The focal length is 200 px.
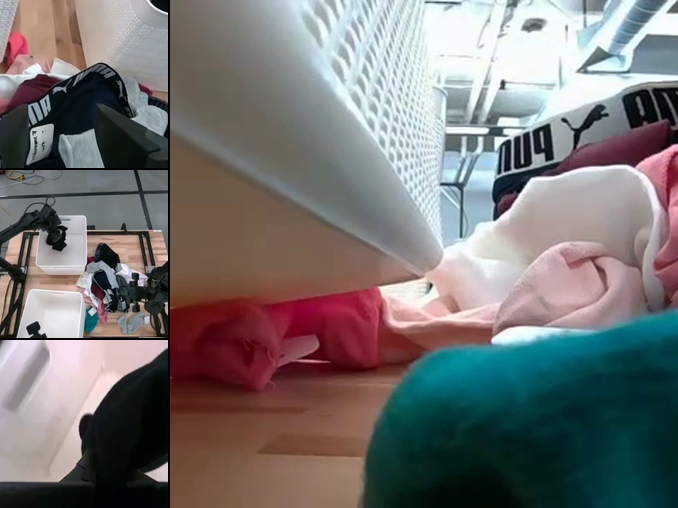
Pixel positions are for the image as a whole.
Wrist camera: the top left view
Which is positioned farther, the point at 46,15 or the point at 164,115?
the point at 46,15

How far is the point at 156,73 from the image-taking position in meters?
0.444

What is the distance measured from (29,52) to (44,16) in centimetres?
13.5

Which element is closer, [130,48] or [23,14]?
[130,48]

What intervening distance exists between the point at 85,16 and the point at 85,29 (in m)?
0.034

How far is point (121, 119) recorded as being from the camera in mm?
89

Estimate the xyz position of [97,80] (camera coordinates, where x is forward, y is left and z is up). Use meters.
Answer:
(0.298, -0.017, 0.005)

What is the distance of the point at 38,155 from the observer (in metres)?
0.232

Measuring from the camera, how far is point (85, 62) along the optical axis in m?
0.492

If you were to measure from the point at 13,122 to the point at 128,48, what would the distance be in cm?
30.6

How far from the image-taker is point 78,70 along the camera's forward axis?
465 millimetres

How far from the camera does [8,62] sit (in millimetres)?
384

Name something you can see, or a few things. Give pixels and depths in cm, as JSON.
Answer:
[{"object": "lettered waistband", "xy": [59, 90], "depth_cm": 25.2}]

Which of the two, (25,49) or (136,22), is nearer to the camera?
(136,22)

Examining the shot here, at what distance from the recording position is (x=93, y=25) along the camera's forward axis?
0.454 metres

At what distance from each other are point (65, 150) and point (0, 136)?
0.154m

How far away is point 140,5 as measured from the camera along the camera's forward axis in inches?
12.07

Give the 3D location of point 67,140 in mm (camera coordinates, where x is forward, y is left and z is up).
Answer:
(207, 18, -57)
